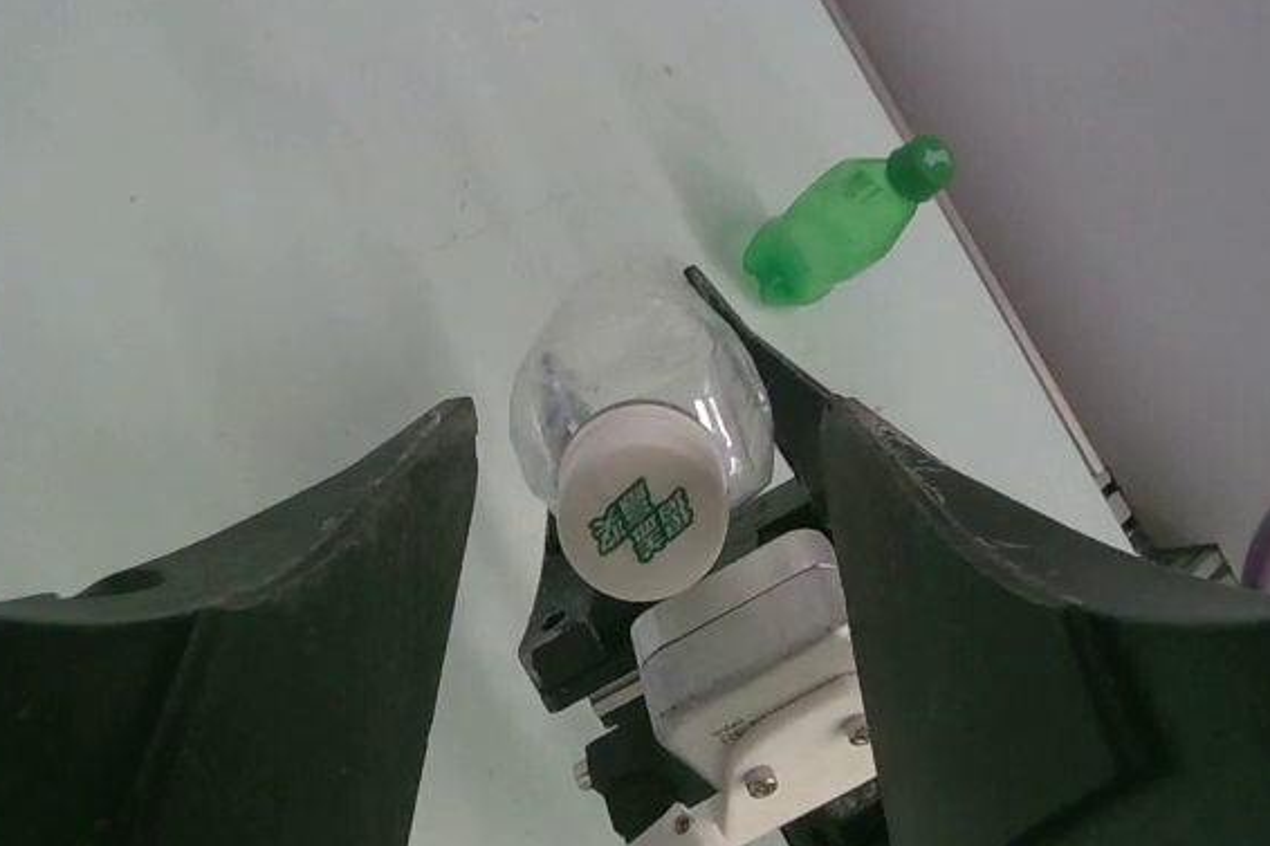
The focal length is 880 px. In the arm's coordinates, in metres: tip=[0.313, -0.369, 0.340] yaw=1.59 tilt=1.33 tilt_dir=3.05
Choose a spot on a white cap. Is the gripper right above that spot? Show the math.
White cap: pixel (642, 515)
Where the gripper would land: (639, 430)
Offset right in the image: about 0.004 m
Offset up in the image: about -0.013 m
Image right, in the arm's axes = (cos(yaw), sin(yaw)) = (cos(1.59), sin(1.59)) = (-0.019, 1.000)
Image up, in the arm's axes = (-sin(yaw), cos(yaw)) = (-1.000, -0.019)
Move = offset right * image right + offset up * image up = 0.004 * (-0.019, 1.000) + (-0.013) * (-1.000, -0.019) = (0.013, 0.004) m
New position = tip + move = (0.313, -0.369) + (0.013, 0.004) = (0.326, -0.365) m
Length of the move = sqrt(0.013^2 + 0.004^2) = 0.014 m
Lined up (within 0.02 m)? 0.014 < 0.02, so yes
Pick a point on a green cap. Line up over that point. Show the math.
Green cap: pixel (923, 167)
Where the gripper would land: (639, 430)
Offset right in the image: about 0.222 m
Offset up in the image: about 0.212 m
Image right, in the arm's axes = (cos(yaw), sin(yaw)) = (cos(1.59), sin(1.59)) = (-0.019, 1.000)
Image up, in the arm's axes = (-sin(yaw), cos(yaw)) = (-1.000, -0.019)
Move = offset right * image right + offset up * image up = 0.222 * (-0.019, 1.000) + 0.212 * (-1.000, -0.019) = (-0.216, 0.218) m
New position = tip + move = (0.313, -0.369) + (-0.216, 0.218) = (0.097, -0.151) m
Length of the move = sqrt((-0.216)^2 + 0.218^2) = 0.307 m
Already lined up (within 0.02 m)? 0.307 >= 0.02, so no
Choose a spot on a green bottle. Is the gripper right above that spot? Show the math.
Green bottle: pixel (842, 225)
Where the gripper would land: (639, 430)
Offset right in the image: about 0.216 m
Offset up in the image: about 0.209 m
Image right, in the arm's axes = (cos(yaw), sin(yaw)) = (cos(1.59), sin(1.59)) = (-0.019, 1.000)
Image up, in the arm's axes = (-sin(yaw), cos(yaw)) = (-1.000, -0.019)
Move = offset right * image right + offset up * image up = 0.216 * (-0.019, 1.000) + 0.209 * (-1.000, -0.019) = (-0.213, 0.212) m
New position = tip + move = (0.313, -0.369) + (-0.213, 0.212) = (0.100, -0.157) m
Length of the move = sqrt((-0.213)^2 + 0.212^2) = 0.301 m
Lined up (within 0.02 m)? 0.301 >= 0.02, so no
